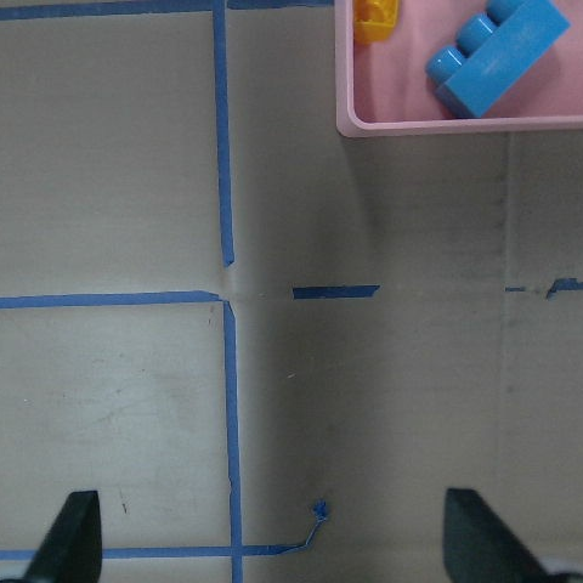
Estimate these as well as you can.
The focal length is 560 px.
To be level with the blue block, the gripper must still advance 29.0 cm.
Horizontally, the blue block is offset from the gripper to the right.
